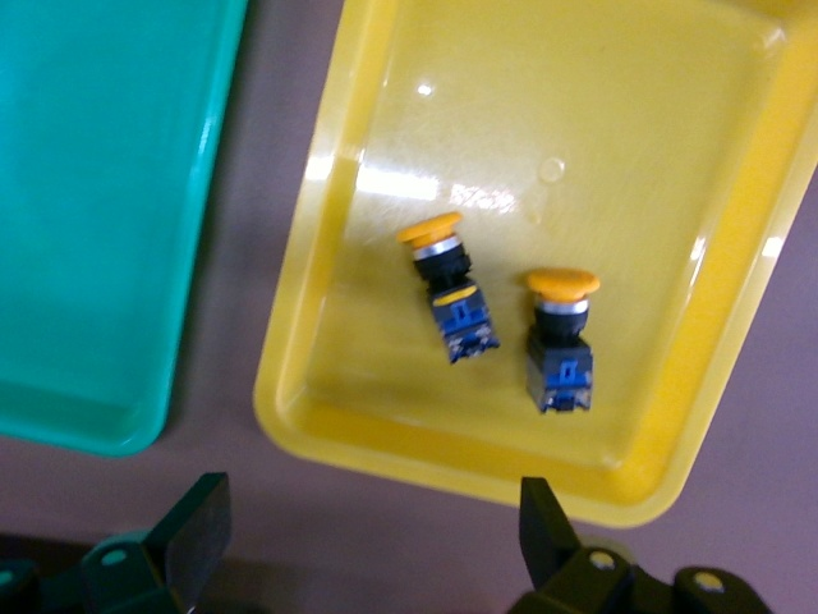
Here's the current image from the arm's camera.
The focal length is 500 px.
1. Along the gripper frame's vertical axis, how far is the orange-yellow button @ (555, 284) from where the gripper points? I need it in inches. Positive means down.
-2.4
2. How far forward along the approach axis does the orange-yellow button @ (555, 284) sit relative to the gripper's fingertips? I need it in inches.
4.6
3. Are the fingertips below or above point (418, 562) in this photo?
above
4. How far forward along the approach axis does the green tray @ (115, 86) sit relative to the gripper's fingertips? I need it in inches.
4.9
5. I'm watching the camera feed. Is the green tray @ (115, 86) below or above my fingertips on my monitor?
above
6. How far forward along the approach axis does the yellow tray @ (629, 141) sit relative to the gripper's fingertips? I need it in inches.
5.5
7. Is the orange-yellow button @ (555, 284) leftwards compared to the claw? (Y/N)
N
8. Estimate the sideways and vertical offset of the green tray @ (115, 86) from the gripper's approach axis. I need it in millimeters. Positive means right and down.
(-150, -168)
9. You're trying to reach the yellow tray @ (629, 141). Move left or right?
right
